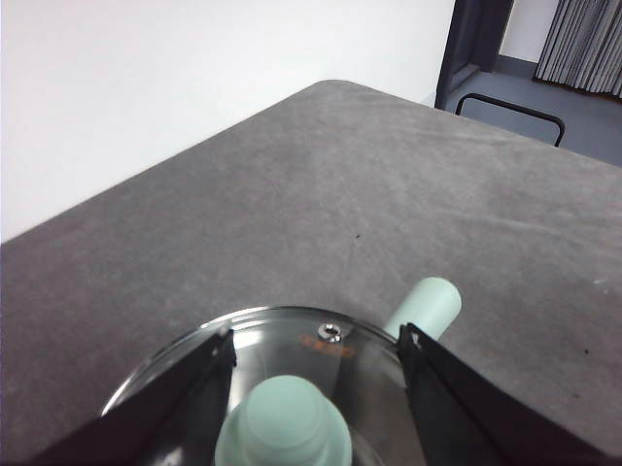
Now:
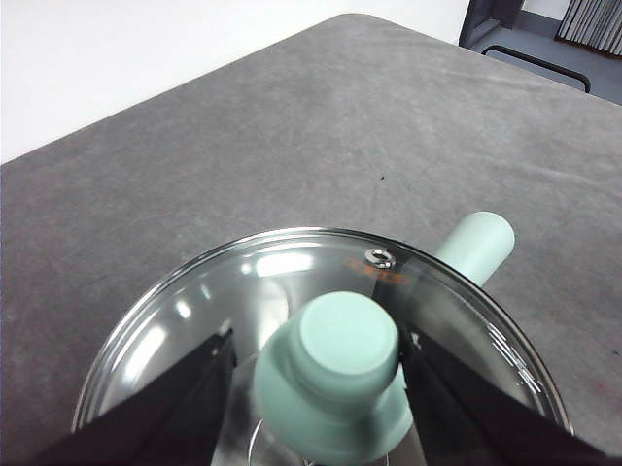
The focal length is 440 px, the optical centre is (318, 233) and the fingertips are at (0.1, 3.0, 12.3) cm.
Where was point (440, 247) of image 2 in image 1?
[397, 309]
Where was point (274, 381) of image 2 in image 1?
[231, 452]
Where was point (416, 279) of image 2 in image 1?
[362, 350]
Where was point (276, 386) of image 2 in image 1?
[235, 459]
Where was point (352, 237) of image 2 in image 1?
[308, 313]
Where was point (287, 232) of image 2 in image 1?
[255, 311]
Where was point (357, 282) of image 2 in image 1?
[310, 357]
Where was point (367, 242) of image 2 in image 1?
[321, 317]
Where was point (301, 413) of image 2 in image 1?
out of view
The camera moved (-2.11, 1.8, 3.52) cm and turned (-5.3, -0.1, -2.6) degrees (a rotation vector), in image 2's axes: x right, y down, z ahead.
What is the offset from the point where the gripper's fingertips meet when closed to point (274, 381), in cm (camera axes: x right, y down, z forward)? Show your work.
In image 1: (231, 452)
Lens distortion: small
Without the rotation = (231, 452) rotated by (5.3, 0.1, 2.6) degrees = (227, 399)
Parallax in x = 227 - 274 = -47 px
Pixels from centre = 227 - 318 = -91 px
Depth = (focal length · move right - pixels from centre · move ahead) / parallax = (440 · (-2.11) - (-91) · 3.52) / (-47) = (-928.4 - (-320.32)) / (-47) = -608.08 / (-47) = 12.9 cm
Right of the camera = (x - centre x) · depth / focal length = (274 - 318) · 12.9 / 440 = -1.3 cm
Down from the camera = (y - centre y) · depth / focal length = (381 - 233) · 12.9 / 440 = 4.3 cm
Offset = (right, down, depth) - fingertips = (-1.3, 4.3, 12.9) - (0.1, 3.0, 12.3) = (-1.4, 1.3, 0.6) cm
Would the fingertips close on that exact spot? maybe
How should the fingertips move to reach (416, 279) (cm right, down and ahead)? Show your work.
In image 1: (362, 350)
Lens distortion: small
Without the rotation = (362, 350) rotated by (5.3, 0.1, 2.6) degrees = (358, 309)
Parallax in x = 358 - 416 = -58 px
Pixels from centre = 358 - 318 = 40 px
Depth = (focal length · move right - pixels from centre · move ahead) / parallax = (440 · (-2.11) - 40 · 3.52) / (-58) = (-928.4 - 140.8) / (-58) = -1069.2 / (-58) = 18.4 cm
Right of the camera = (x - centre x) · depth / focal length = (416 - 318) · 18.4 / 440 = 4.1 cm
Down from the camera = (y - centre y) · depth / focal length = (279 - 233) · 18.4 / 440 = 1.9 cm
Offset = (right, down, depth) - fingertips = (4.1, 1.9, 18.4) - (0.1, 3.0, 12.3) = (4.0, -1.1, 6.1) cm
Would the fingertips close on that exact spot? no
